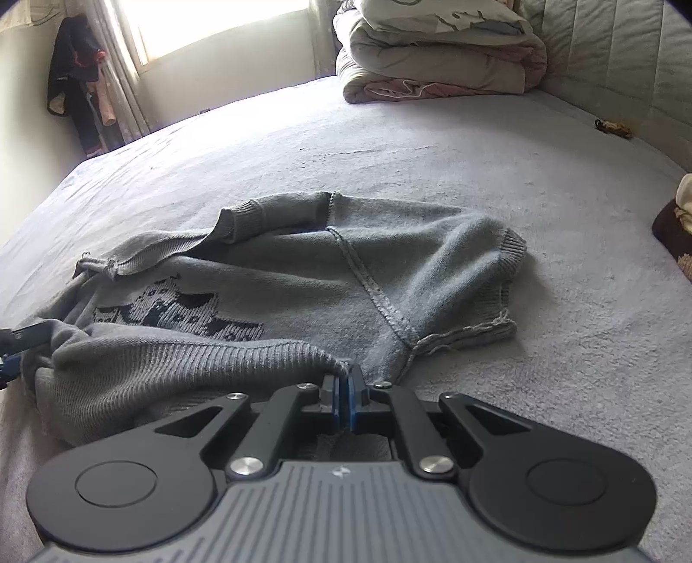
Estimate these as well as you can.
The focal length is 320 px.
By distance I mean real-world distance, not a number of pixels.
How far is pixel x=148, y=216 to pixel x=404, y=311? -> roughly 0.435 meters
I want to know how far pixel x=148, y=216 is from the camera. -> roughly 0.430 meters
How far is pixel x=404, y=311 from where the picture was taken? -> roughly 0.196 meters
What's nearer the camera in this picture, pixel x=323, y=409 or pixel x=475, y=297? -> pixel x=323, y=409
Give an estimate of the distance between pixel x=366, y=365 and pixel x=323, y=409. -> roughly 0.086 meters
